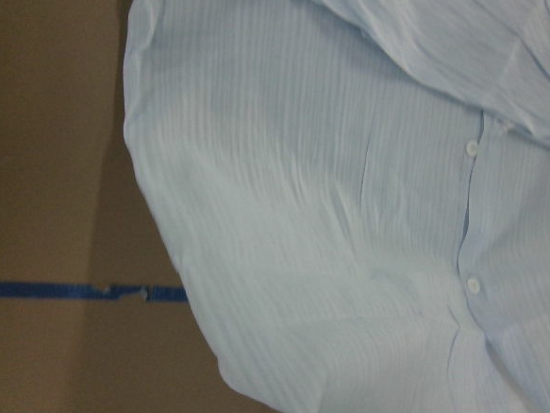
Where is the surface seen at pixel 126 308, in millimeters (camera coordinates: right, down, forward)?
(-97, 67, 290)

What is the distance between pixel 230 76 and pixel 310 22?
70 mm

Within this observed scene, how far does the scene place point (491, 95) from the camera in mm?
336

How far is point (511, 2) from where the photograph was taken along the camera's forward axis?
33.6 cm

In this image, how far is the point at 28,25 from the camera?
26.1cm

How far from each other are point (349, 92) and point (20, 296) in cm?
25.1

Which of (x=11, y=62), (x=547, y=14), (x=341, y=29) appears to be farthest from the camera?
(x=547, y=14)

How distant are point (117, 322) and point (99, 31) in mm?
184

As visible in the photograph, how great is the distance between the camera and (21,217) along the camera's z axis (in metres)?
0.269

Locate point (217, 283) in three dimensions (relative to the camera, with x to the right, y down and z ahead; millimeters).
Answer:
(-26, 35, 202)

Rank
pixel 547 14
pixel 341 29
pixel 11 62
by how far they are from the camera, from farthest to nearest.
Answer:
pixel 547 14 → pixel 341 29 → pixel 11 62

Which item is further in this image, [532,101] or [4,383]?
[532,101]

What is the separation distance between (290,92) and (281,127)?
0.96 inches

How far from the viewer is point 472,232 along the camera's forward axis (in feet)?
1.131

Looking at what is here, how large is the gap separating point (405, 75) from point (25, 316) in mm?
301

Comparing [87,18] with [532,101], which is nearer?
[87,18]

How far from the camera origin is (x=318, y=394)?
17.4cm

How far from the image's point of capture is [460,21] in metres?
0.323

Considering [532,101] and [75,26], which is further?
[532,101]

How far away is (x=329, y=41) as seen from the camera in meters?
0.297

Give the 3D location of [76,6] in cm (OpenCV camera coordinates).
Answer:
(-12.0, -12.1, 26.6)

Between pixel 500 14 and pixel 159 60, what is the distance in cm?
25.9

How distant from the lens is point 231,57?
271 millimetres
